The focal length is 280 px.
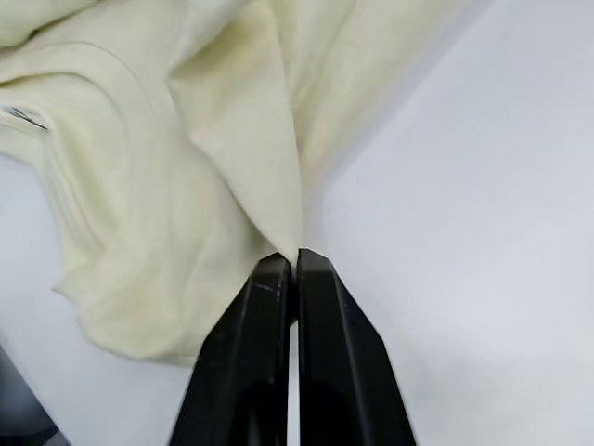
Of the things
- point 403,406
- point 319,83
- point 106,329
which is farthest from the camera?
point 106,329

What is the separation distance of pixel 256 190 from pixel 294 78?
0.040 meters

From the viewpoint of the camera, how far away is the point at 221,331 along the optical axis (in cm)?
6.3

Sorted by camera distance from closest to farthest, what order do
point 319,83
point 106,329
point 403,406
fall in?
point 403,406 → point 319,83 → point 106,329

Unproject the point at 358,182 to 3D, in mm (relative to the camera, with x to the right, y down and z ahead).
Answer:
(24, -22, 110)

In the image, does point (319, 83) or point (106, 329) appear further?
point (106, 329)

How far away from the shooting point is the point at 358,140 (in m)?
0.106

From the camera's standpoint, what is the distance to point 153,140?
0.134 m

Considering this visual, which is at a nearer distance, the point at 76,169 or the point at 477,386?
the point at 477,386

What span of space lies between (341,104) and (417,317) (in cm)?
8.3

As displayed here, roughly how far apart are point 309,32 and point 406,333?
0.112 meters

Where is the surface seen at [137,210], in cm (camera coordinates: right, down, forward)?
(-7.6, -1.3, 13.6)

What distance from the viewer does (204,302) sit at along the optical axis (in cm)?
12.1

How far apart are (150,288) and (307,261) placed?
9.0 centimetres

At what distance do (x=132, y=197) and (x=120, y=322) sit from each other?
0.060 metres

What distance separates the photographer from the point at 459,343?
0.342 feet

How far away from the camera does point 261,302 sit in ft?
0.219

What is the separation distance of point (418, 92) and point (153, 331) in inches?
5.85

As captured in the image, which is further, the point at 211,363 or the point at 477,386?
the point at 477,386

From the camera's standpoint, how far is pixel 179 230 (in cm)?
12.6

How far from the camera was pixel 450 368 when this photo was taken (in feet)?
0.343

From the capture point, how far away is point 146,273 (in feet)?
0.436

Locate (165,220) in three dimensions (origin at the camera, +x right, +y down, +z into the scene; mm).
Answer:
(-60, -8, 130)
